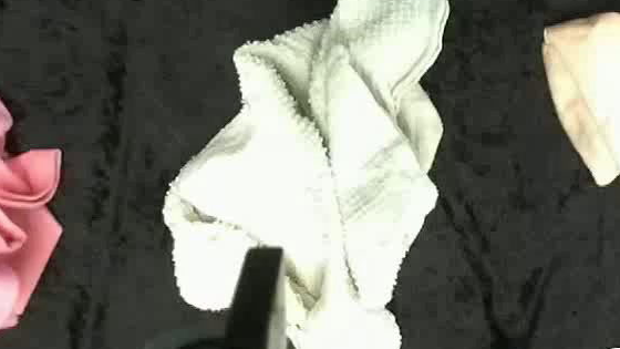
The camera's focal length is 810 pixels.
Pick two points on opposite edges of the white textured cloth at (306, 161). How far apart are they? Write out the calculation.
Actual span ~ 13.0 cm
Edges: (212, 138), (435, 193)
Apparent span = sqrt((435 - 212)**2 + (193 - 138)**2) = 230 px
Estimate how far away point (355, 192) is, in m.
0.416
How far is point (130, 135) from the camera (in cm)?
47.5
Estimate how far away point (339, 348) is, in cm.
43.5
